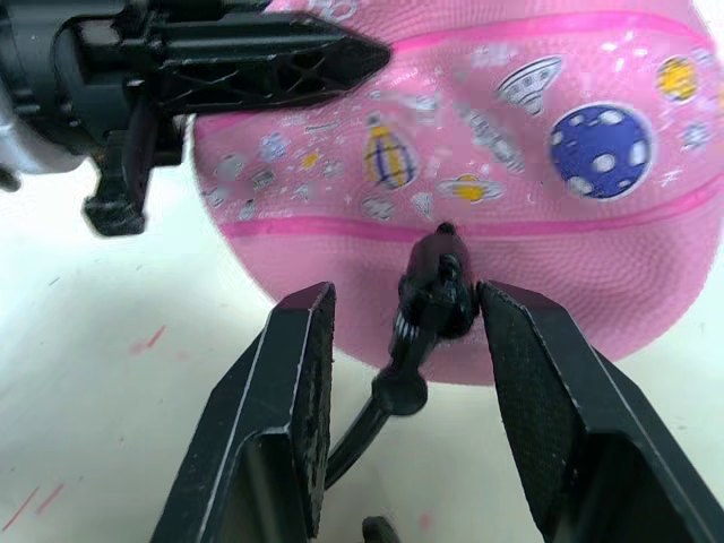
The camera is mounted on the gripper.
how much behind the spot at pixel [290, 487] is the spot at pixel [527, 93]
Answer in cm. -> 5.9 centimeters
Is the spot at pixel [92, 110] at a shallower depth than the spot at pixel [243, 161]? -> yes
closest to cam between the spot at pixel [137, 164] and the spot at pixel [317, 311]? -> the spot at pixel [317, 311]
